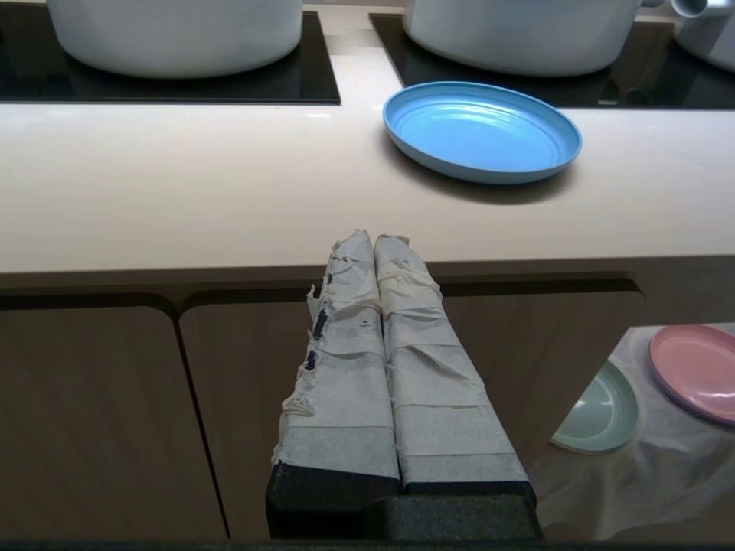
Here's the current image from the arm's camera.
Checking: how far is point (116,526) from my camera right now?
633 millimeters
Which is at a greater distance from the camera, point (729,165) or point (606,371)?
point (606,371)
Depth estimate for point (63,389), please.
423 millimeters
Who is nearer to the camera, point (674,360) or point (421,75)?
point (421,75)
